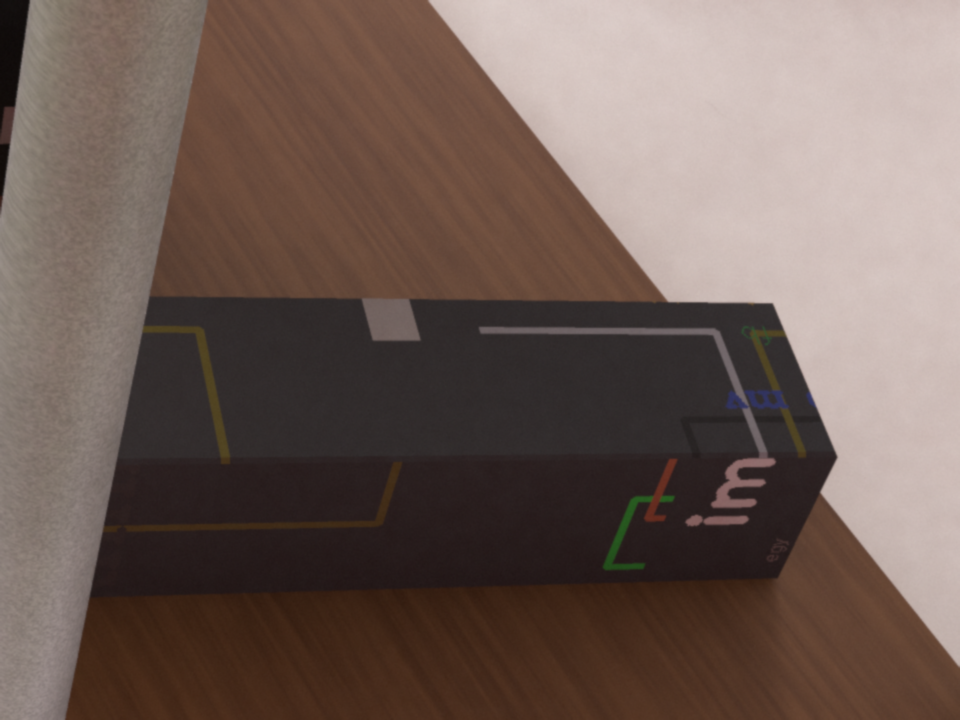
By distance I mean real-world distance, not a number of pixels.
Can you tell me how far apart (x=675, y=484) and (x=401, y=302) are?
6.5 cm

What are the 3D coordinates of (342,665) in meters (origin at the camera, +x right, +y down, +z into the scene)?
(-0.027, 0.059, 0.482)

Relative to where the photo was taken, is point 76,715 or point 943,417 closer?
point 76,715

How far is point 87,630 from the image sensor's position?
474 mm

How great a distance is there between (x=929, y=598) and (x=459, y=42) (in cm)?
18.7

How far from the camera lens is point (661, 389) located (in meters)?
0.499

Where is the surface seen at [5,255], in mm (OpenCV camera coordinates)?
(-49, -11, 255)

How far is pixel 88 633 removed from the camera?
0.473 metres

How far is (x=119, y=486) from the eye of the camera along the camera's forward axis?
457 mm

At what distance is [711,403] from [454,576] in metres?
0.062

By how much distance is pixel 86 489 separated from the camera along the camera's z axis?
0.910ft

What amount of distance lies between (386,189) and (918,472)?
0.459ft

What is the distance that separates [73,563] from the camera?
0.939ft

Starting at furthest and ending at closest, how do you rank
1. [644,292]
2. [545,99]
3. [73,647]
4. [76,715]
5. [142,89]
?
1. [545,99]
2. [644,292]
3. [76,715]
4. [73,647]
5. [142,89]

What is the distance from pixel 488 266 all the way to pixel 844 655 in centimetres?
12.5

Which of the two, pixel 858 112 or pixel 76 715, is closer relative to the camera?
pixel 76 715

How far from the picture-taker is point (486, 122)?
611 millimetres

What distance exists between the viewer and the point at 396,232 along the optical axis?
1.885 ft

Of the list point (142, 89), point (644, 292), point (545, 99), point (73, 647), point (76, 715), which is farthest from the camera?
point (545, 99)

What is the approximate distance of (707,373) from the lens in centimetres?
50.6

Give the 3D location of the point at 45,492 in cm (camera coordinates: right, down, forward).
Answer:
(-4.8, 1.5, 27.5)

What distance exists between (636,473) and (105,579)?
0.104 meters
